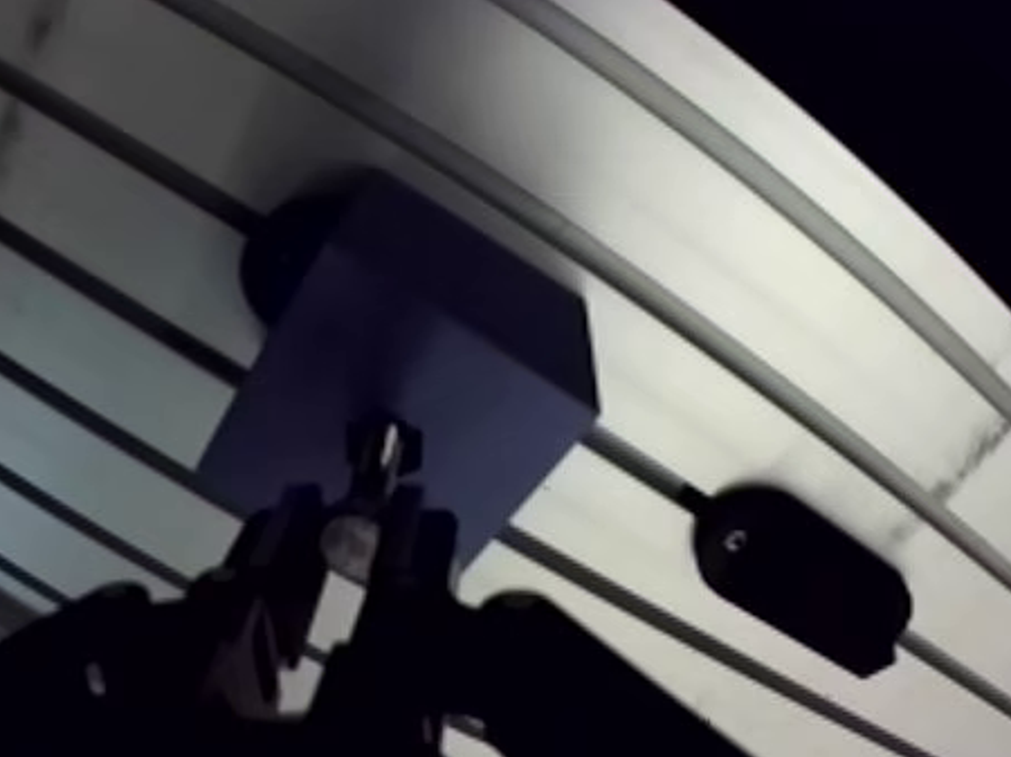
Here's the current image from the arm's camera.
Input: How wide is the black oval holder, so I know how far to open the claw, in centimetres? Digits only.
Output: 4.4
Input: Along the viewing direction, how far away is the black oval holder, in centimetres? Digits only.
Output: 29.3
